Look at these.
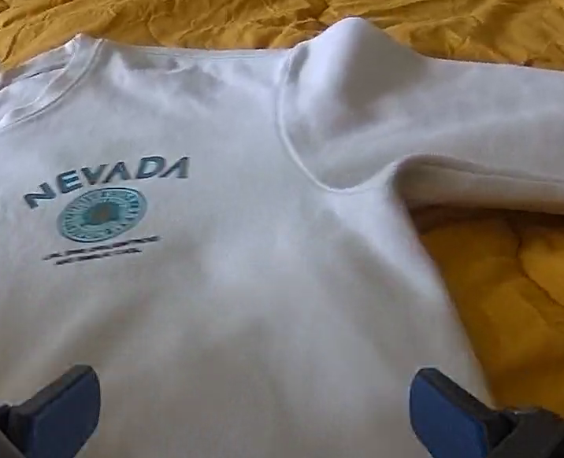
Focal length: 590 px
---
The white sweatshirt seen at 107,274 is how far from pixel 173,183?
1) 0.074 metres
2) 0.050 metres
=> 1
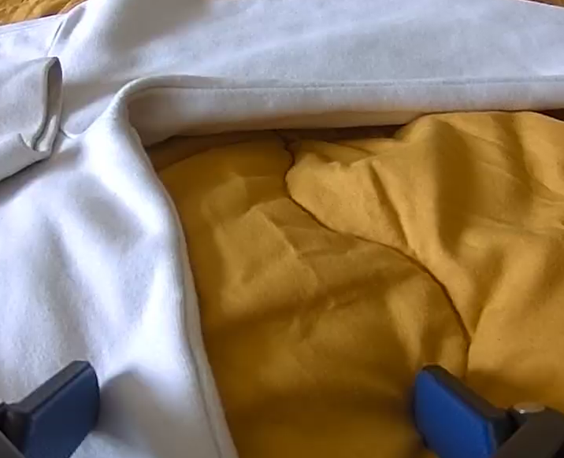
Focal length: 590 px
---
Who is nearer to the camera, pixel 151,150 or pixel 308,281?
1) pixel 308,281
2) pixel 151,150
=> 1
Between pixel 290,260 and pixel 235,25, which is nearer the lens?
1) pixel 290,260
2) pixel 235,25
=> 1
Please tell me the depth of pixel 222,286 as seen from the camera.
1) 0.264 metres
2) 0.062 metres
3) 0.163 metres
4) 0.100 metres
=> 3
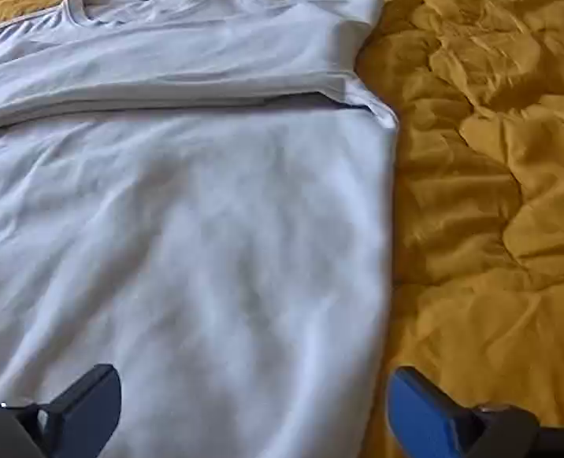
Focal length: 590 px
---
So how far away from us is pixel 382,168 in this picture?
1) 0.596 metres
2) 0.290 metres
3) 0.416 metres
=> 2
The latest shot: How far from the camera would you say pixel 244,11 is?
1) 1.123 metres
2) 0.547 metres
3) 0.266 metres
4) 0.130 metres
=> 2
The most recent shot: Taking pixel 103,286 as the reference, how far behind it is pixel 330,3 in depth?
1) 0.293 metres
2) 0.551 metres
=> 1
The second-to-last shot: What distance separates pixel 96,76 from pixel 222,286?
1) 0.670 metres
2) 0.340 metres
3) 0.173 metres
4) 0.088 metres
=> 3
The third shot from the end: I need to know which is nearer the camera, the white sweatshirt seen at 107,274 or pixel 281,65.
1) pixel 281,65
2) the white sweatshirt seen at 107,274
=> 2
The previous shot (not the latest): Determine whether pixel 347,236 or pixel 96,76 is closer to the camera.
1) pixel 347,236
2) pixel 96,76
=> 1
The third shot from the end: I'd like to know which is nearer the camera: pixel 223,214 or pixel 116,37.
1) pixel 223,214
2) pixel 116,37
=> 1
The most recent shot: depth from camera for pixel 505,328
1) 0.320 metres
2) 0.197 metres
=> 2
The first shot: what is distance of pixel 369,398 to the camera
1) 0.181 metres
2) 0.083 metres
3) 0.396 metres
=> 1
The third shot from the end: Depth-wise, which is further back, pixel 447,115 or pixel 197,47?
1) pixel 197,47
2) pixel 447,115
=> 1
